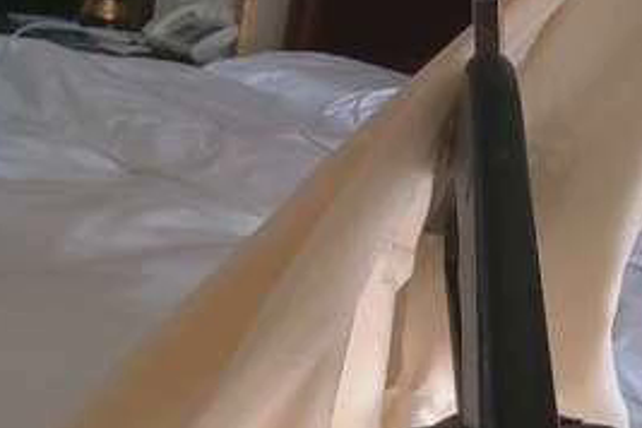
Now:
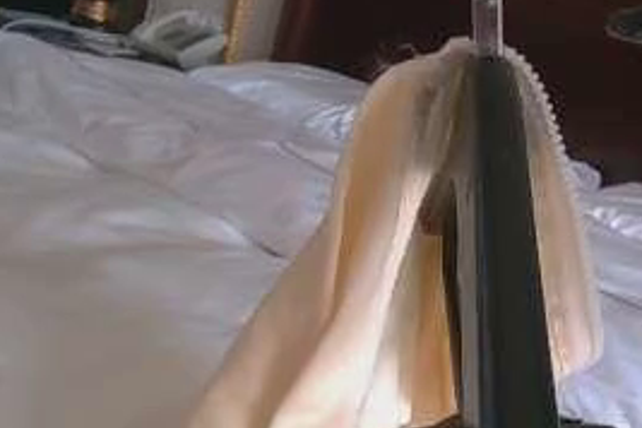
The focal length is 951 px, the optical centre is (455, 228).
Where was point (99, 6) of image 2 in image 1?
[109, 4]
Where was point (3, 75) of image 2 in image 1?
[26, 83]
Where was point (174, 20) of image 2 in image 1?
[183, 15]
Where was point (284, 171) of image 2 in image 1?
[312, 164]
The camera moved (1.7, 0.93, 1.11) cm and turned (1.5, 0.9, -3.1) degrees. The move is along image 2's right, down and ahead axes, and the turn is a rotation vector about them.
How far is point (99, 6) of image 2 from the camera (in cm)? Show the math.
In image 1: (109, 4)
Lens distortion: small
Without the rotation = (109, 4) rotated by (-1.5, -0.9, 3.1) degrees = (106, 10)
Disparity in x = 106 - 99 = 7 px, too small to triangulate
Estimated depth ~ 248.6 cm
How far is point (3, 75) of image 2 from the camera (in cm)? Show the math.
In image 1: (26, 83)
Lens distortion: small
Without the rotation = (26, 83) rotated by (-1.5, -0.9, 3.1) degrees = (18, 84)
Disparity in x = 18 - 3 = 15 px
Pixels from centre = 18 - 455 = -437 px
Depth = (focal length * move right - pixels from centre * move ahead) / disparity = (951 * 1.7 - (-437) * 1.11) / 15 = (1616.7 - (-485.07)) / 15 = 2101.77 / 15 = 140.1 cm
